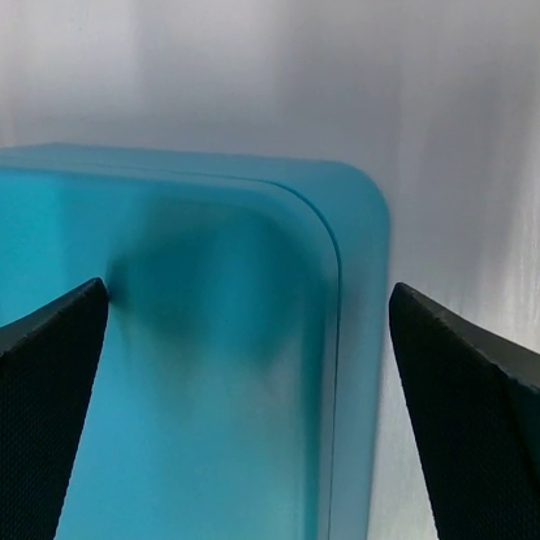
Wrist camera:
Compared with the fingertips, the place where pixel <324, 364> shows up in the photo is lower.
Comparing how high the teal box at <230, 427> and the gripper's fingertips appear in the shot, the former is lower.
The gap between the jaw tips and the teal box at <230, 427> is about 38 millimetres.
